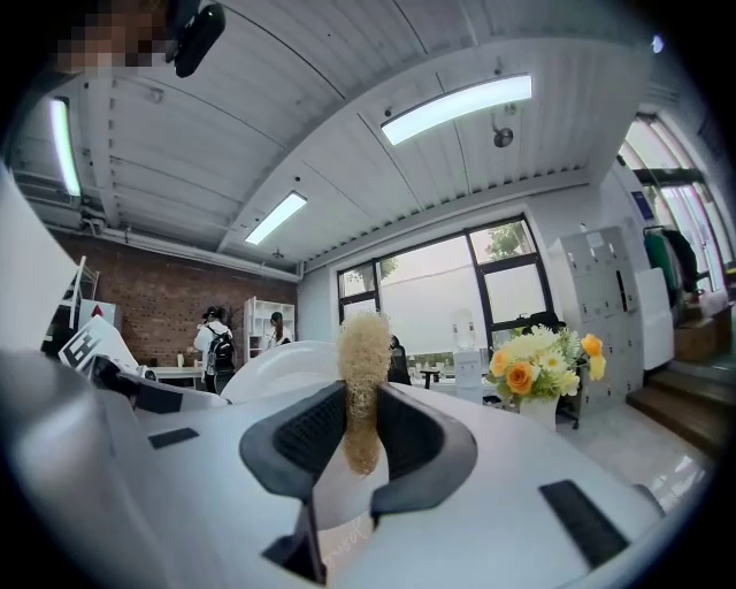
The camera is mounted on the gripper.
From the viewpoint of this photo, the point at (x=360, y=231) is 2.95 m away.
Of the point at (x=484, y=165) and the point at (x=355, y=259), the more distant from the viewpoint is the point at (x=355, y=259).
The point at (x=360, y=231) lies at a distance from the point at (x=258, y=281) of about 2.33 m.
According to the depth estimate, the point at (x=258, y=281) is 3.31 m from the camera.
